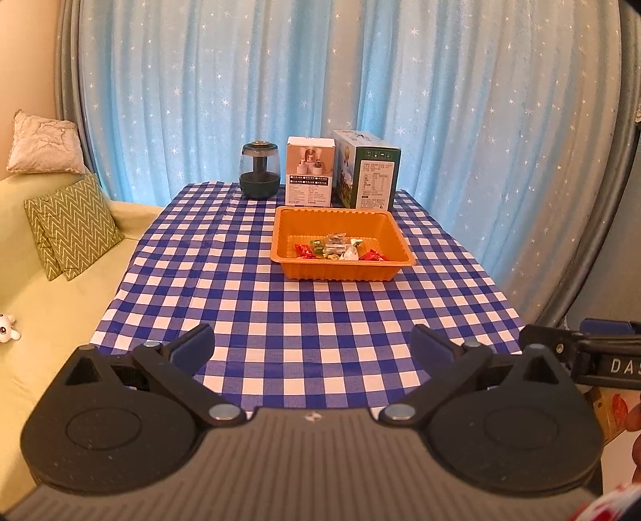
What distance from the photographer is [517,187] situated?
0.986 metres

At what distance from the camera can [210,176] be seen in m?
1.228

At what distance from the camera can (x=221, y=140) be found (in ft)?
3.695

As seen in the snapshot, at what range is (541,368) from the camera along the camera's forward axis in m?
0.067

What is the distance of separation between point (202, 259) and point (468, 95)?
40.02 inches

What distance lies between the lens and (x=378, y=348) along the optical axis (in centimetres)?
44.9

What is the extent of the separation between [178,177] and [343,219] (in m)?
0.906

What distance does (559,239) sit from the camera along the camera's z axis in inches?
39.62

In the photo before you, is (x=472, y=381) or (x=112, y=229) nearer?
(x=472, y=381)

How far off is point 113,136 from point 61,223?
0.527 m

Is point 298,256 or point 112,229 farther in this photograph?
point 112,229

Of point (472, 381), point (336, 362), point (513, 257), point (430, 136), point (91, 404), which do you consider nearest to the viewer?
point (91, 404)

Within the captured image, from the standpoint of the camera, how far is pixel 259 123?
1048 millimetres

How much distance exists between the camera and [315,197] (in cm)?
86.7

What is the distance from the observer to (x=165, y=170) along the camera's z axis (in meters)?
1.237

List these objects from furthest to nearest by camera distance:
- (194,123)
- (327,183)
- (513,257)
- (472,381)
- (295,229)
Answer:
(513,257), (194,123), (327,183), (295,229), (472,381)

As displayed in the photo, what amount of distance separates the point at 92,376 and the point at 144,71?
144.7cm

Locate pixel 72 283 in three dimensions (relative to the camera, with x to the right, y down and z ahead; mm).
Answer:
(-1010, 126, 956)

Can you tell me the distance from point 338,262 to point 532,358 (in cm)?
46.5

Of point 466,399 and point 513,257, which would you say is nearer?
point 466,399

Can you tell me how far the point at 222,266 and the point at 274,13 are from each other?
2.967 feet

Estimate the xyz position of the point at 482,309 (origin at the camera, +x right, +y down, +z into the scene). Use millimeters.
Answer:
(343, 114, 528)

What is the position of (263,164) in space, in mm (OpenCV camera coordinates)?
(-148, -269, 873)
